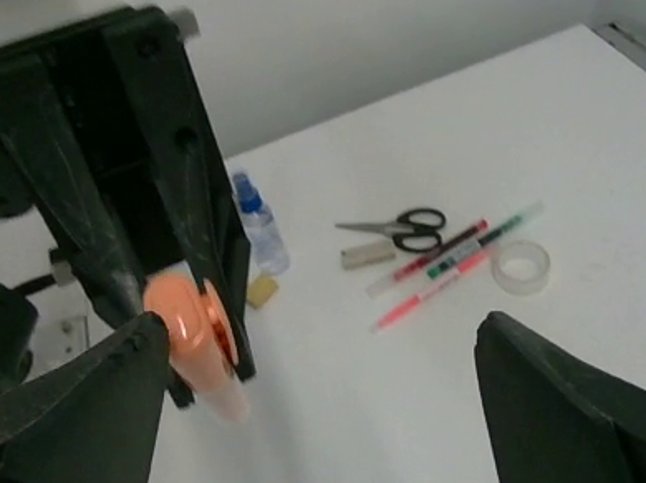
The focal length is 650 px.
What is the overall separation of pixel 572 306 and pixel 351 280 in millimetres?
205

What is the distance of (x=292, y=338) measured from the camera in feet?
2.011

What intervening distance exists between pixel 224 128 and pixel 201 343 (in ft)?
2.444

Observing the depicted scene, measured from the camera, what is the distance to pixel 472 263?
0.622 metres

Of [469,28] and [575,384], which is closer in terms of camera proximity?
[575,384]

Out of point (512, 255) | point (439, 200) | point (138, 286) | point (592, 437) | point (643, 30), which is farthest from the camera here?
point (643, 30)

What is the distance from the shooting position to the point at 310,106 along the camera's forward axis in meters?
0.903

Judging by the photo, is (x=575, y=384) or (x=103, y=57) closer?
(x=575, y=384)

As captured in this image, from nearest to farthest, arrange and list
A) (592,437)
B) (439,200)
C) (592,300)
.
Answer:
(592,437), (592,300), (439,200)

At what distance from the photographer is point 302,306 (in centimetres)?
63.4

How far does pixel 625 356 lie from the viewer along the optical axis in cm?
53.2

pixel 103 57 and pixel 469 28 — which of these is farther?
pixel 469 28

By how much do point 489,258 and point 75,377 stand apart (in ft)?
1.829

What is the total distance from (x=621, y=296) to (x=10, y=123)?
1.715 feet

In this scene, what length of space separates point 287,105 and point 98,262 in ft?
2.326

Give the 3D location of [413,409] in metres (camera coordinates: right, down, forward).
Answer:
(0.075, 0.139, 0.541)

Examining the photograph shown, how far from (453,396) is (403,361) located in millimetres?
54

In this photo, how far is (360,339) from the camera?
596mm

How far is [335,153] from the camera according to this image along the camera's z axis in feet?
2.534

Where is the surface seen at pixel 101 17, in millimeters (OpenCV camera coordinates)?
(-72, -73, 211)

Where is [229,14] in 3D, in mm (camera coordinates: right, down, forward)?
(-112, -273, 776)

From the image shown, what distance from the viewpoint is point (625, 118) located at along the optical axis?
28.03 inches

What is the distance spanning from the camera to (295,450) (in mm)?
539
